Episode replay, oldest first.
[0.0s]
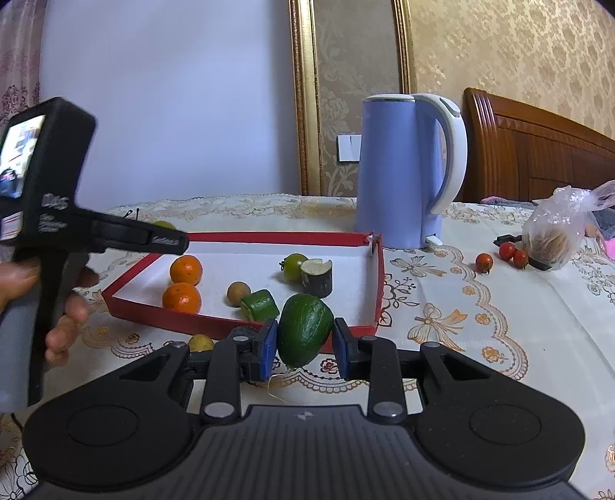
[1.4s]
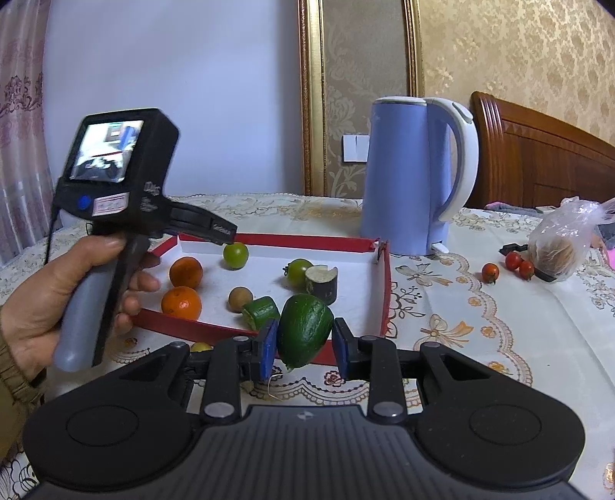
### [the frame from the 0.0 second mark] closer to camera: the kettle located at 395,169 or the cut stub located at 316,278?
The cut stub.

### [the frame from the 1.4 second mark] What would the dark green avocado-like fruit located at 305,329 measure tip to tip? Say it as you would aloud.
Four centimetres.

